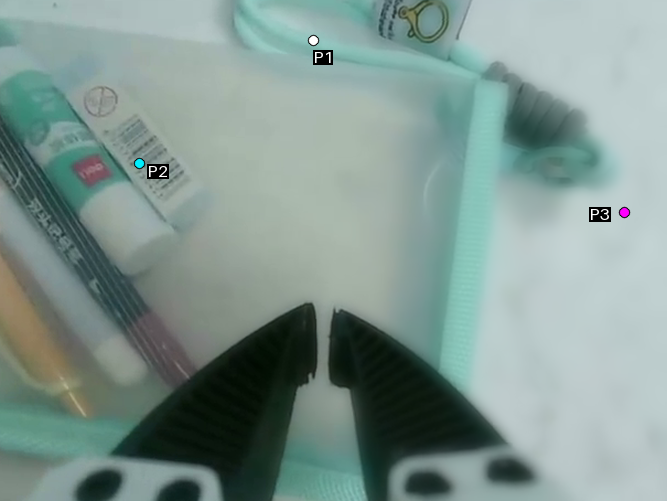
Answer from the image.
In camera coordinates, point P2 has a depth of 15.6 cm.
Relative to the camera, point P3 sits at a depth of 15.7 cm.
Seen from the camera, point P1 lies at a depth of 17.1 cm.
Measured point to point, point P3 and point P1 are 11.7 cm apart.
